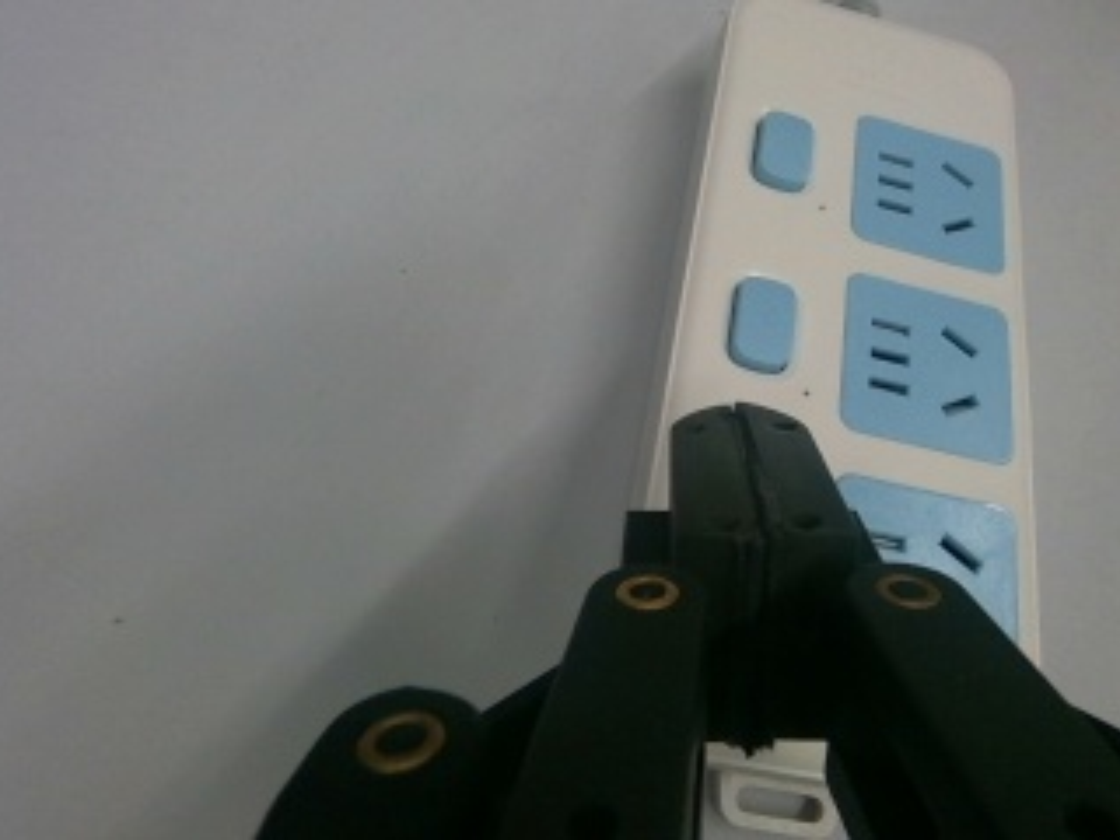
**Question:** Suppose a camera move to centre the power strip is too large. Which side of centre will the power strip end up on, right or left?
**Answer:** left

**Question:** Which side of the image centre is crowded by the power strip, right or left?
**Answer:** right

